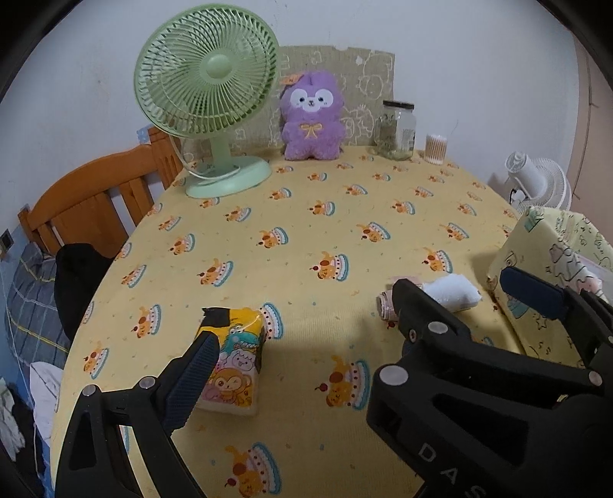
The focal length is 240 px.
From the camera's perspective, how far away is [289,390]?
0.477 ft

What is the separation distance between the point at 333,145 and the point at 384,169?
119 millimetres

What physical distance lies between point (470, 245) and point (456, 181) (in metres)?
0.239

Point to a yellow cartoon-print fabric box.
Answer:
(536, 245)

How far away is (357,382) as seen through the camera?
0.148 m

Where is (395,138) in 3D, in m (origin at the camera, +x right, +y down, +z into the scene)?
(0.194, -0.291, 0.445)

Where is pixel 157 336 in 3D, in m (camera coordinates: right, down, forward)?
(-0.137, 0.062, 0.175)

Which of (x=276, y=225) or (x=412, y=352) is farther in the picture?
(x=276, y=225)

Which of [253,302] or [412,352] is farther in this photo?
[253,302]

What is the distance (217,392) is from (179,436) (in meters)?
0.055

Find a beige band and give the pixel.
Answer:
(385, 305)

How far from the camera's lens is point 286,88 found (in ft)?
1.400

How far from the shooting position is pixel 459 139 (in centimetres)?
54.4

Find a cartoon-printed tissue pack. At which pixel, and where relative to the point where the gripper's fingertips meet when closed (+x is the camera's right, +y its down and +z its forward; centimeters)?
[238,360], offset (-4.5, 2.4, 0.7)

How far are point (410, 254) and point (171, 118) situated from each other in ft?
1.139

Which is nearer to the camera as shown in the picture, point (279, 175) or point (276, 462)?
point (276, 462)

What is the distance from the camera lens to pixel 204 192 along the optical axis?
369 millimetres

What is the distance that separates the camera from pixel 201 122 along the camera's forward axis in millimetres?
255

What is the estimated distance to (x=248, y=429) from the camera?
0.409 ft

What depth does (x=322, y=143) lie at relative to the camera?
444 millimetres
